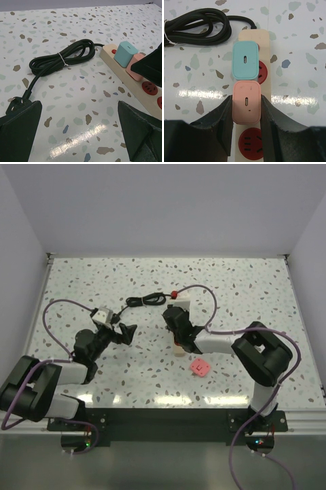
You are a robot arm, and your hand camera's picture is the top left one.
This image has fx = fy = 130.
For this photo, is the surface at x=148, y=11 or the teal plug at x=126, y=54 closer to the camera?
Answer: The teal plug at x=126, y=54
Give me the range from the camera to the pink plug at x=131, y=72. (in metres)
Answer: 0.283 m
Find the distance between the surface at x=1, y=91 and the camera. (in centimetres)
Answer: 25.3 cm
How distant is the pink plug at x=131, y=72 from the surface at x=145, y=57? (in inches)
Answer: 2.2 in
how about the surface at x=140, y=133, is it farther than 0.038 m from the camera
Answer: Yes
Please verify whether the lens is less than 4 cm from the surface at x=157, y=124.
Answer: No
